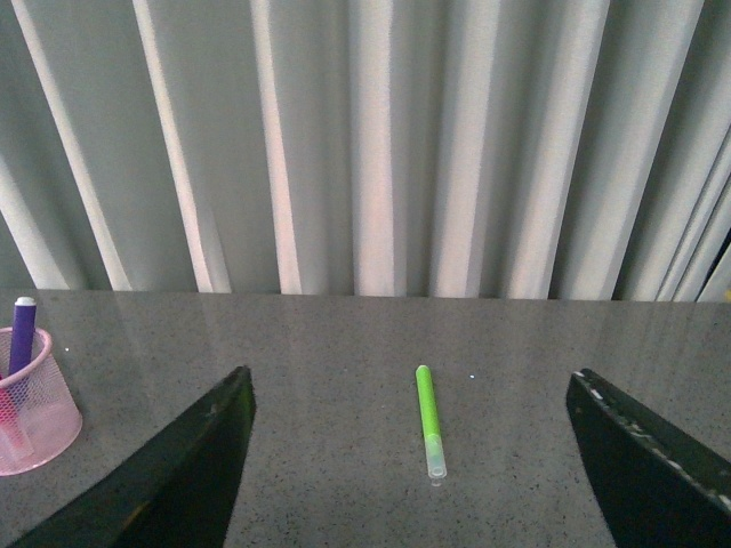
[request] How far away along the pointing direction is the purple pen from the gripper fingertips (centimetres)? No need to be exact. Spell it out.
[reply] Twenty-four centimetres
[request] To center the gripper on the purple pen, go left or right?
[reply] Left
